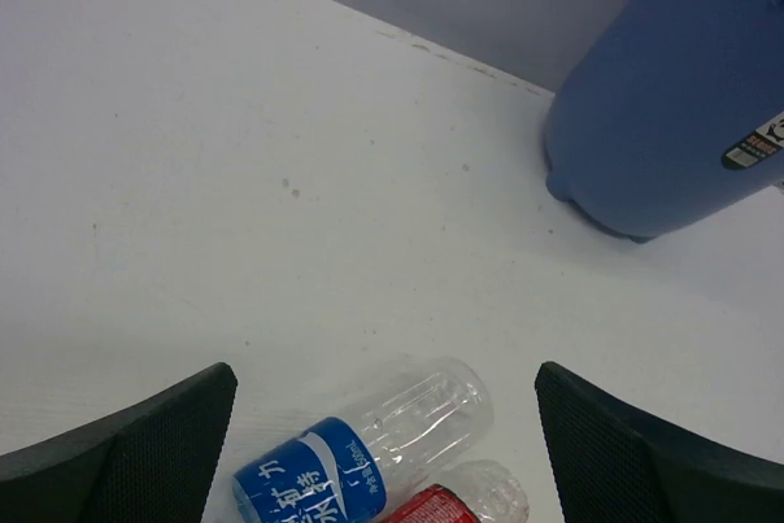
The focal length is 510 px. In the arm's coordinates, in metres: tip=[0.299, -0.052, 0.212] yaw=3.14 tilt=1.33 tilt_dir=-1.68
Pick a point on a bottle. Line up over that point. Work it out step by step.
Bottle: at (325, 483)
Spot straight below the gripper: (277, 475)
Error right in the image ~ 0.025 m
Error up in the image ~ -0.003 m
Image right, in the arm's axes = (cos(yaw), sin(yaw)) = (cos(3.14), sin(3.14)) = (-1.000, 0.002)
Image up, in the arm's axes = (-sin(yaw), cos(yaw)) = (-0.002, -1.000)
Move = error right * image right + error up * image up = 0.025 * (-1.000, 0.002) + (-0.003) * (-0.002, -1.000) = (-0.025, 0.003) m
Goal = tip + move = (0.299, -0.052) + (-0.025, 0.003) = (0.274, -0.049) m
Distance to move = sqrt((-0.025)**2 + 0.003**2) = 0.025 m
Lined up before moving (within 0.02 m)? 0.025 >= 0.02, so no
